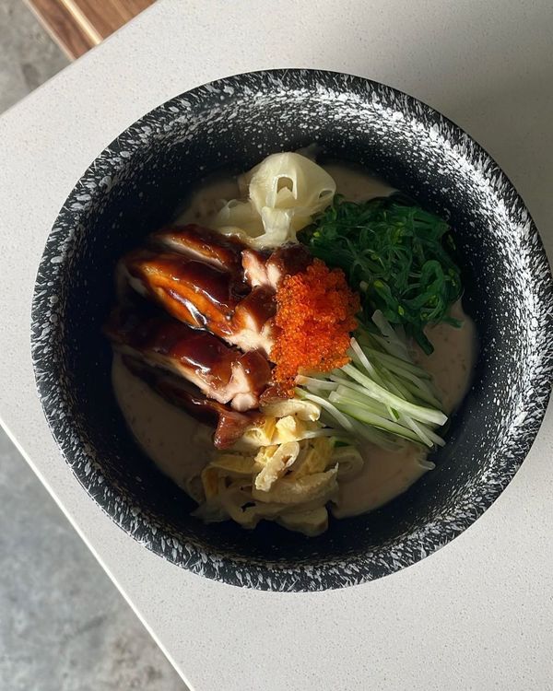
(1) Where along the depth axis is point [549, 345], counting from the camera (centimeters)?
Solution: Around 38.5 centimeters.
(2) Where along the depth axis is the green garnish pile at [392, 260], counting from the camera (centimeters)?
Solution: Around 41.7 centimeters.
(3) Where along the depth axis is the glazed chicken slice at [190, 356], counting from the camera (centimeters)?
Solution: Around 41.5 centimeters.
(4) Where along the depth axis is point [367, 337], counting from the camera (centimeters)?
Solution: Around 43.1 centimeters.
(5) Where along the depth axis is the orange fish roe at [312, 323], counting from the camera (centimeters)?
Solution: Around 39.7 centimeters.
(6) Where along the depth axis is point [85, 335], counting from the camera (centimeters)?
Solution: Around 41.3 centimeters.
